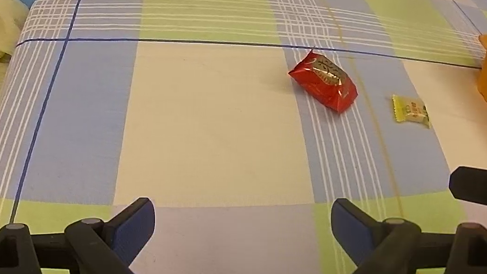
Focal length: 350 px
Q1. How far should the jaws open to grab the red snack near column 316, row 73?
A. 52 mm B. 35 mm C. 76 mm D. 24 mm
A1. B.

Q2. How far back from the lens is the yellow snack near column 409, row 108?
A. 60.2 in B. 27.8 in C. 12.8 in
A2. C.

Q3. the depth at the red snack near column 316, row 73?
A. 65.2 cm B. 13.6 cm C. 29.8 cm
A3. C.

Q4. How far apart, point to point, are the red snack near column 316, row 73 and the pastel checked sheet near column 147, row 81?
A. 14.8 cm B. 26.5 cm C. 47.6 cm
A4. A.

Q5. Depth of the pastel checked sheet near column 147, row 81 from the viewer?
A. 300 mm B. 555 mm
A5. A.

